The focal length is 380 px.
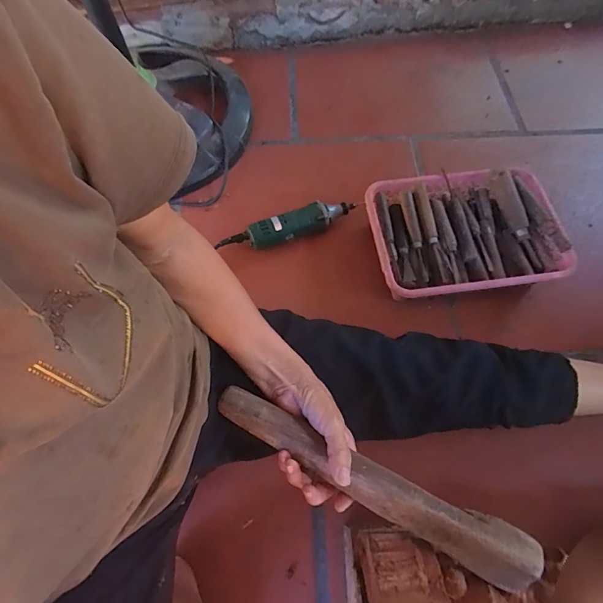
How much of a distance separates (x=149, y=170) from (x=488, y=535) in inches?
16.10

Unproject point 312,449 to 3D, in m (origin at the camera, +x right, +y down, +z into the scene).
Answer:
(0.011, 0.150, 0.387)

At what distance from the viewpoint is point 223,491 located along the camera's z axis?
22.03 inches

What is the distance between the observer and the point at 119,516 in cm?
27.3

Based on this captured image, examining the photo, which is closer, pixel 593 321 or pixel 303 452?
pixel 303 452

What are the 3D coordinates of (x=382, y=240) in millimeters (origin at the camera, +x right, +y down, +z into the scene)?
(136, -102, 643)

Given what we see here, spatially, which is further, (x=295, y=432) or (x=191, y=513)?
(x=191, y=513)

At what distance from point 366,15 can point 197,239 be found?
90.9 cm

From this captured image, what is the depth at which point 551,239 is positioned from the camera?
2.143 ft

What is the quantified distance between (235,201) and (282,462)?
551mm

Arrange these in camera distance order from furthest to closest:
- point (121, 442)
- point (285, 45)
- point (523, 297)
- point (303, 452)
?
point (285, 45) > point (523, 297) > point (303, 452) > point (121, 442)

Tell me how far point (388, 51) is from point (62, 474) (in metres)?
1.11

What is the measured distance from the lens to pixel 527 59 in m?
0.96

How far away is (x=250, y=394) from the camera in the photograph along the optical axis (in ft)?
1.39

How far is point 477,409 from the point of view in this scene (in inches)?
18.27

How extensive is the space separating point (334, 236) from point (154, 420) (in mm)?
517

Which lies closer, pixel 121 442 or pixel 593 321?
pixel 121 442

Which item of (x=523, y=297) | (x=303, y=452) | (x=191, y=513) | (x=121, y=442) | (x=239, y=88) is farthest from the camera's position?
(x=239, y=88)

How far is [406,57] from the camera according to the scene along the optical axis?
0.97 m

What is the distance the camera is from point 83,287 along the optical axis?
0.22 m

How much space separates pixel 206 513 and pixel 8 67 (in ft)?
1.83

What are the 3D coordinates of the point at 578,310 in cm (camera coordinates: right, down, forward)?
(51.1, 1.6, 70.6)

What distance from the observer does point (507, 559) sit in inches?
13.33
